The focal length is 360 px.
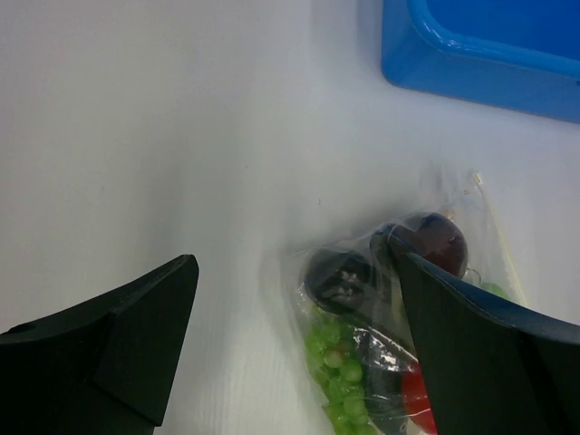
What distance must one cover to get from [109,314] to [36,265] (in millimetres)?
292

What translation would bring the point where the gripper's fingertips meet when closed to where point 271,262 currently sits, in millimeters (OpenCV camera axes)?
(-24, 25, 208)

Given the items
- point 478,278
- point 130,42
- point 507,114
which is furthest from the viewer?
point 507,114

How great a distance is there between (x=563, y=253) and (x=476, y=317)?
46.3 cm

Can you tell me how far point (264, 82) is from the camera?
1.247ft

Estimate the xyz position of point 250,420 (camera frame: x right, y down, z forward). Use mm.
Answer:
(-42, 192, 335)

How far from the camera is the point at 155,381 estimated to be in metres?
0.107

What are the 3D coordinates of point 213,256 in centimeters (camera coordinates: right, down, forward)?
(-7.9, 3.7, 34.5)

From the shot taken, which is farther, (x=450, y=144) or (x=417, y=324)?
(x=450, y=144)

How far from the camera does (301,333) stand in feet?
1.165

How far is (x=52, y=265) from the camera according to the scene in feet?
1.026

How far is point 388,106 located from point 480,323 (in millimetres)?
369

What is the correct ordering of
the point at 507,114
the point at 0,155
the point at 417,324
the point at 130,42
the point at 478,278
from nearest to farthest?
the point at 417,324 → the point at 0,155 → the point at 130,42 → the point at 478,278 → the point at 507,114

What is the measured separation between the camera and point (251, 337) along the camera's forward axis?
34.4 centimetres

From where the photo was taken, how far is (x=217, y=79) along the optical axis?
0.369m

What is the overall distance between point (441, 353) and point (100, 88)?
37.1cm

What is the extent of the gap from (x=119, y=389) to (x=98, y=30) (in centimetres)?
37.9

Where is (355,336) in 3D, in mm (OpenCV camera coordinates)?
(55, 106, 317)

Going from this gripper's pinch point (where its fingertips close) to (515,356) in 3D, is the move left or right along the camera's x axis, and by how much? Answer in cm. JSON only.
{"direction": "right", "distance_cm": 4.3}

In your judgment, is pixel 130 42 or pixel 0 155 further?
pixel 130 42

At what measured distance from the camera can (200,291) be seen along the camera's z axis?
338 millimetres

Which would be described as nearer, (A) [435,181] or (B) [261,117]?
(B) [261,117]

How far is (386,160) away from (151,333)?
345 mm

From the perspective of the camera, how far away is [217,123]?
363 millimetres

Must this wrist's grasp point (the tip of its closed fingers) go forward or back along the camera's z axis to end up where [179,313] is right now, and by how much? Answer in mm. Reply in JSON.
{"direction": "back", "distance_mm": 21}

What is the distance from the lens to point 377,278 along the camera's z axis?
321mm

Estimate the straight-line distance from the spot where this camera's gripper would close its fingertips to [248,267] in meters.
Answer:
0.209
